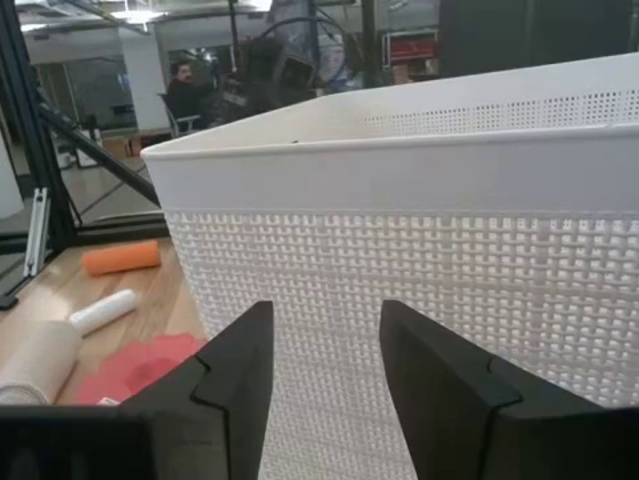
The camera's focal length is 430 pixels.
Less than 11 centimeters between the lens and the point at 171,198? no
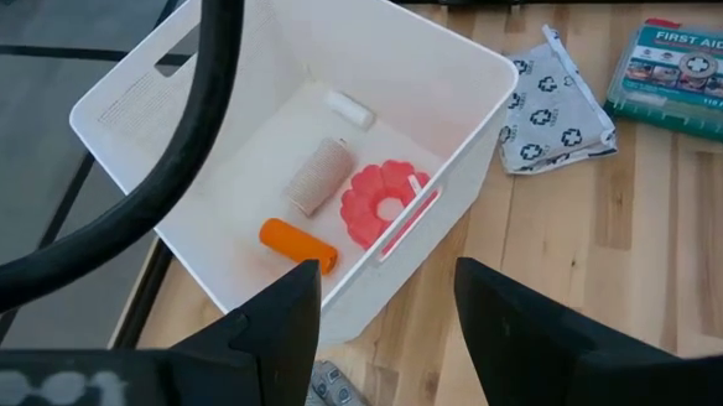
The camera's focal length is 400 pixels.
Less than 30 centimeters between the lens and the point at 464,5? no
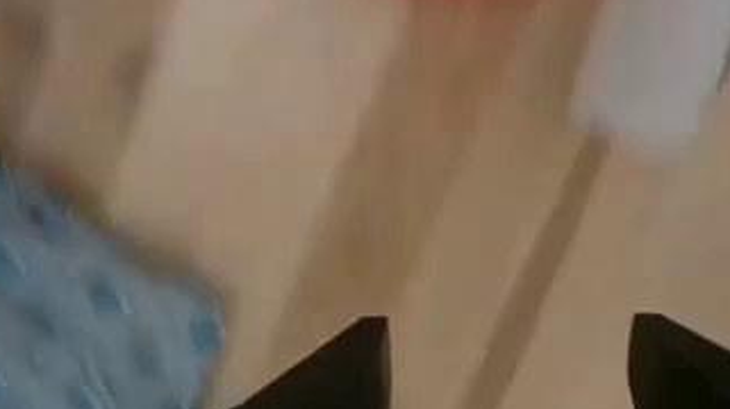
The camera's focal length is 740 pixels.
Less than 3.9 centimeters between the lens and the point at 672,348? no
